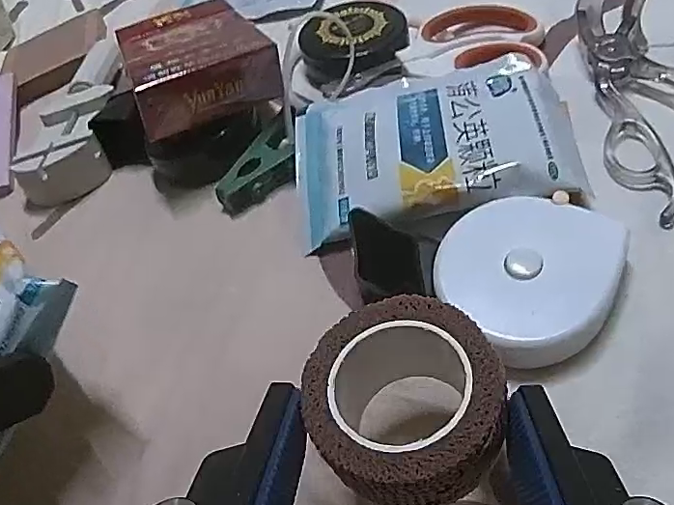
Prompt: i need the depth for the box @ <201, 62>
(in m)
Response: Somewhere near 0.20 m.

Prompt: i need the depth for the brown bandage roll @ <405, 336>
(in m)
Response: Somewhere near 0.13 m.

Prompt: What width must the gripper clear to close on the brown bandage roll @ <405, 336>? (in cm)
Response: Approximately 4 cm.

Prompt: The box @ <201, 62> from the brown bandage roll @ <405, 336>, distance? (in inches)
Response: Close to 5 in.

